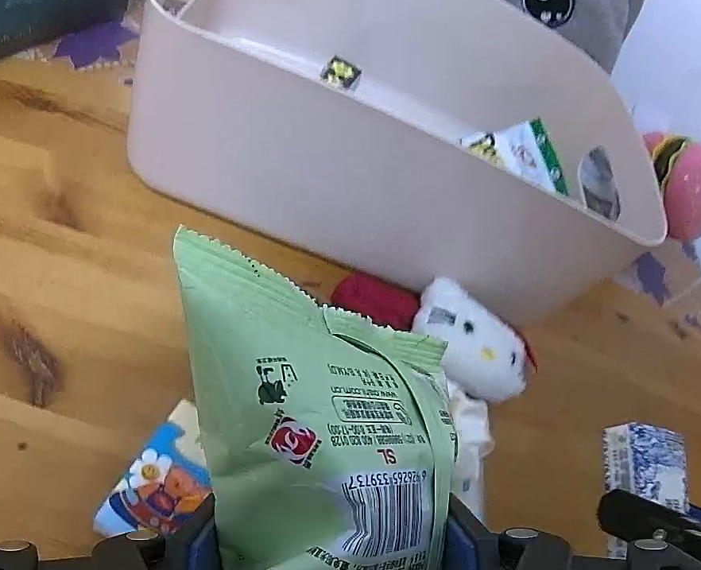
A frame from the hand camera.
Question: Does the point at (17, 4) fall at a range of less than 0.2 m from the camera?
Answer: no

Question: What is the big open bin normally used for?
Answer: Storing or carrying things

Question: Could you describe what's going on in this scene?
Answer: A gripper is holding up a sealed packet with a barcode over a wooden surface. Behind it is a large open bin with a couple of small packets inside, and a white plush cat toy lies beside the bin. A small cartoon-printed pack and a blue and white patterned box are also on the surface.

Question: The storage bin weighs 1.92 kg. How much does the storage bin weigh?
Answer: 1.92 kg

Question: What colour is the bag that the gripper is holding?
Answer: The bag is light green.

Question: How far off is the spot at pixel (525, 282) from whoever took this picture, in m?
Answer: 0.312 m

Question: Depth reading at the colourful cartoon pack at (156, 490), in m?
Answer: 0.208 m

